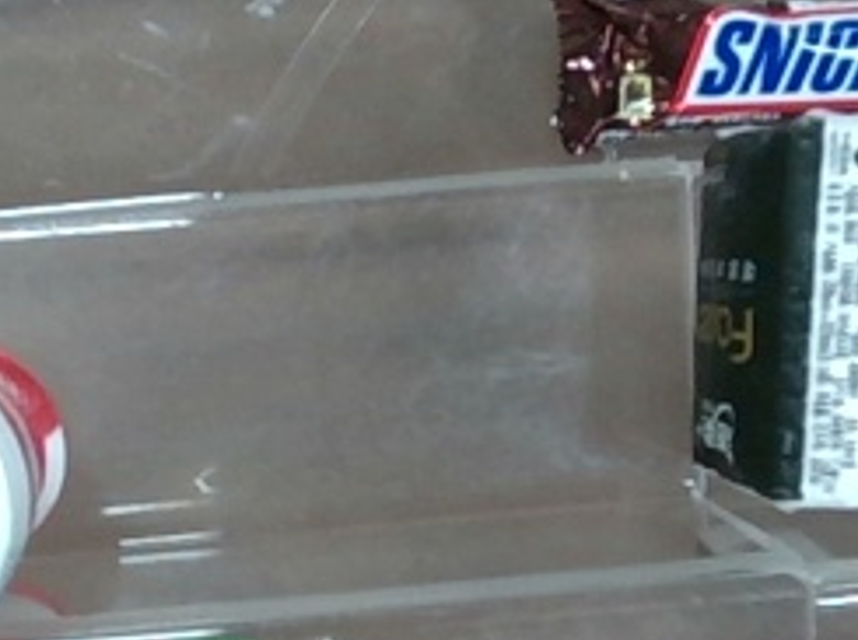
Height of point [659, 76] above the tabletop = 4 cm.
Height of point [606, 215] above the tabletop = 4 cm.
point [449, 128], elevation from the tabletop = 0 cm.
